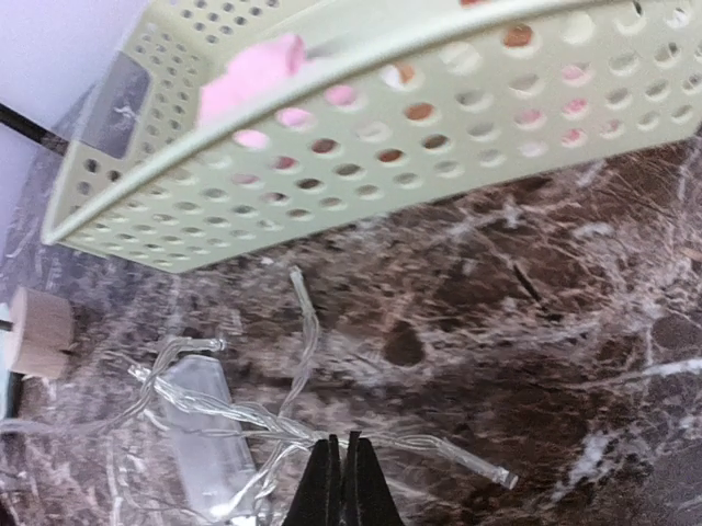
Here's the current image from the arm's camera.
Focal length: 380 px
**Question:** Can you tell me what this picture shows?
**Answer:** A pale green basket with round holes sits on a dark brown marbled surface near a tangle of clear, string-like strands, with dark gripper tips at the bottom edge.

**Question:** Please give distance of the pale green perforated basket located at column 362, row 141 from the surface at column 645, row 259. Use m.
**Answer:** 0.104 m

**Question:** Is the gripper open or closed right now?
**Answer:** Closed, or nearly so.

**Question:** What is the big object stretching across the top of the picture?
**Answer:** It is a pale green plastic basket with rows of round holes.

